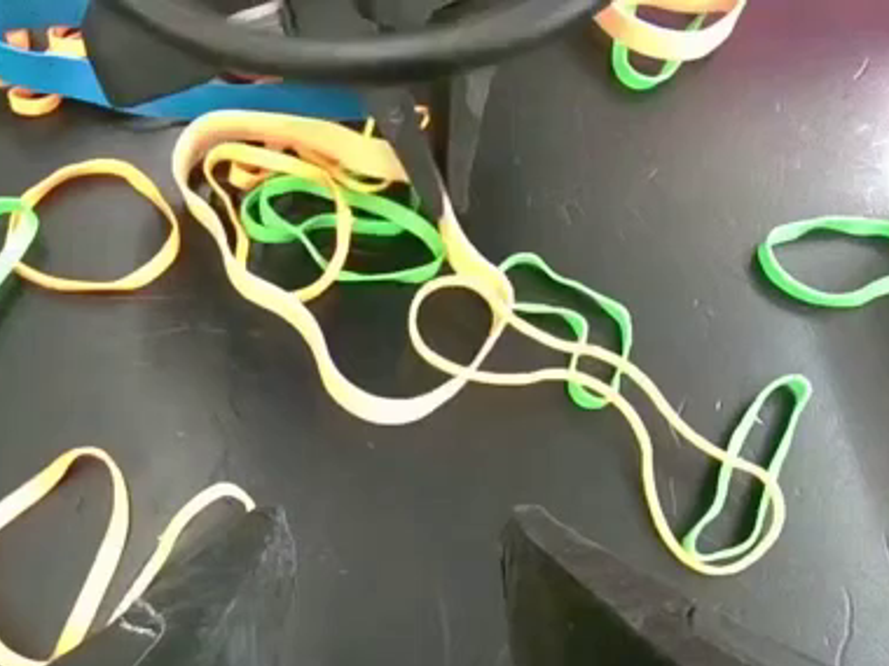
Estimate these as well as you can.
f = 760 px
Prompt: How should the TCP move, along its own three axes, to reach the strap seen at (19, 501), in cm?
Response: 10.7 left, then 5.1 down, then 11.3 forward

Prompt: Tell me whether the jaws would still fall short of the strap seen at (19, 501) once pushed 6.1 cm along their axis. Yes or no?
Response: Yes.

